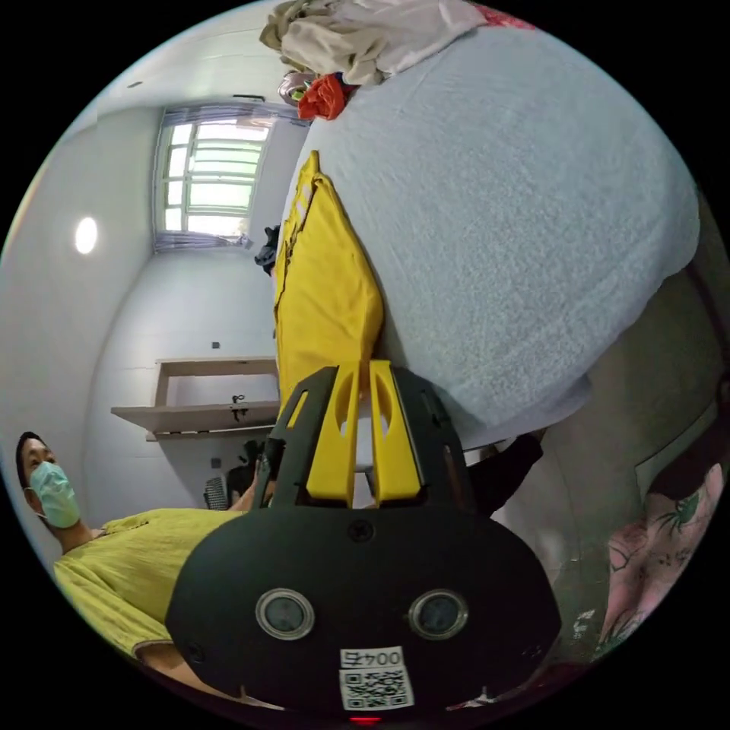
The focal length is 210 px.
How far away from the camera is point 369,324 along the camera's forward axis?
263 millimetres

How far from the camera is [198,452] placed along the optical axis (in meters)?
2.26

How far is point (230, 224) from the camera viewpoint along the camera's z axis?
3.89 m

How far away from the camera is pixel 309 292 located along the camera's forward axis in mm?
512

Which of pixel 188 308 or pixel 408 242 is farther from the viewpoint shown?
pixel 188 308

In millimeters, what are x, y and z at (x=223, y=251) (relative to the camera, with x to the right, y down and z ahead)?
(-3698, -3070, 4197)

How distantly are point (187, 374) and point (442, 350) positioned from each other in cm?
426.4

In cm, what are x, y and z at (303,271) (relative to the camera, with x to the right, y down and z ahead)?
(-19.2, -29.6, 57.7)

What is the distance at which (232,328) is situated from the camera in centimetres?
345.8

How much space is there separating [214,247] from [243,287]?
176.4 centimetres

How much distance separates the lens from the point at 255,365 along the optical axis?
3.45 meters

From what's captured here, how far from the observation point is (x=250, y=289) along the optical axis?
4.04 metres

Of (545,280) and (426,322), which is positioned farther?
(426,322)

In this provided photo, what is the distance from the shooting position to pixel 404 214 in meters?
0.22

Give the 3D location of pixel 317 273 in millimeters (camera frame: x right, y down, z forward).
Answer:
(-118, -230, 463)

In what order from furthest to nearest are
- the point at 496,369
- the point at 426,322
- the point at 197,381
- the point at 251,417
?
the point at 197,381 → the point at 251,417 → the point at 426,322 → the point at 496,369

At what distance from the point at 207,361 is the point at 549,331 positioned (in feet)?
12.97

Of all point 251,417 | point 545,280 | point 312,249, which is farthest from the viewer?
point 251,417

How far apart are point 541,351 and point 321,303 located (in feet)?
1.34

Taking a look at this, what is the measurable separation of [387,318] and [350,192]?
12.27 inches

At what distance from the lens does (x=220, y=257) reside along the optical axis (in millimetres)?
4071

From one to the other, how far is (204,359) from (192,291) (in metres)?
1.82

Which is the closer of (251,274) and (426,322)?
(426,322)
